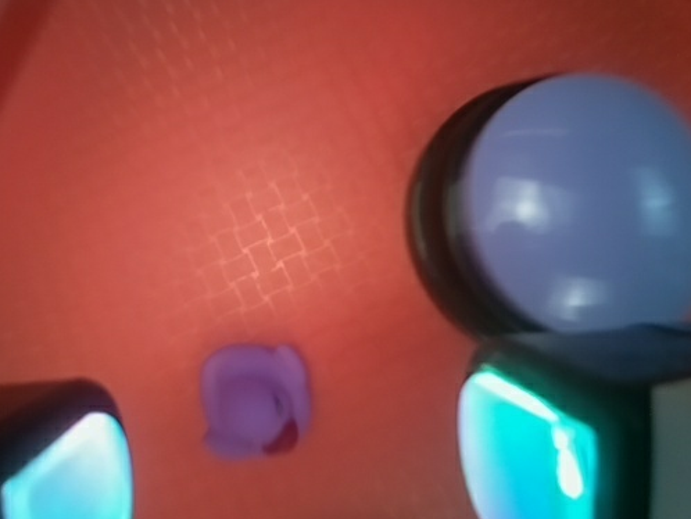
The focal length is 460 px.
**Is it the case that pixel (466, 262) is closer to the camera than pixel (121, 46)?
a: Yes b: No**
a: Yes

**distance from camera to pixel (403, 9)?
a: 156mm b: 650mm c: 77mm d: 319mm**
a: 156mm

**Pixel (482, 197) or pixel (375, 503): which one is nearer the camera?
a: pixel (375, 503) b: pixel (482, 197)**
b: pixel (482, 197)

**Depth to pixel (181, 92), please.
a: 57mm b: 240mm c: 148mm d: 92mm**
c: 148mm

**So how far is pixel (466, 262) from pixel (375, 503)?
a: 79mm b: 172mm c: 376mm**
a: 79mm

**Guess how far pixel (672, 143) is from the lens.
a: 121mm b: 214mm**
a: 121mm

